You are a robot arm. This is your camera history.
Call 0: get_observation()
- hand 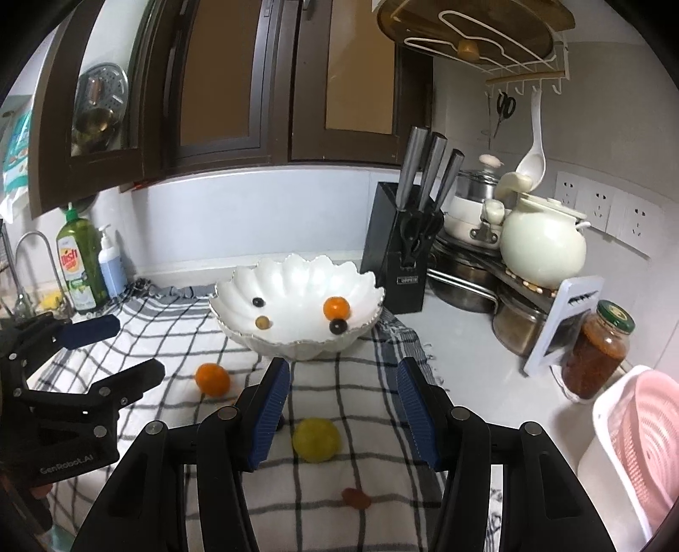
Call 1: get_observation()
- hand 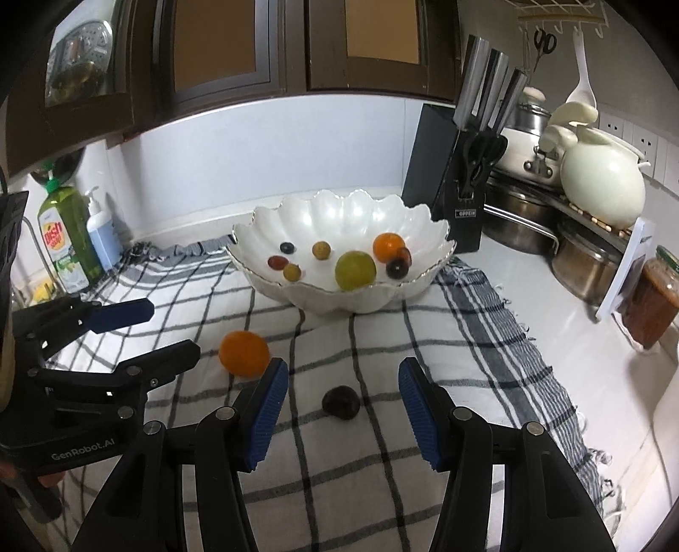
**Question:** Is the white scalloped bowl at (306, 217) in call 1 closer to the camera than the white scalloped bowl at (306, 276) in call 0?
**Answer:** Yes

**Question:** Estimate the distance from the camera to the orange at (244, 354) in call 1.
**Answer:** 8.1 in

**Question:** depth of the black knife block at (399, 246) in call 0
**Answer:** 17.1 in

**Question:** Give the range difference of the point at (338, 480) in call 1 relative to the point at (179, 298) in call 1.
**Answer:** -6.7 in

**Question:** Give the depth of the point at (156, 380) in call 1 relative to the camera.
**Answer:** 4.0 in

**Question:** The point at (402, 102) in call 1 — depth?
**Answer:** 15.5 in

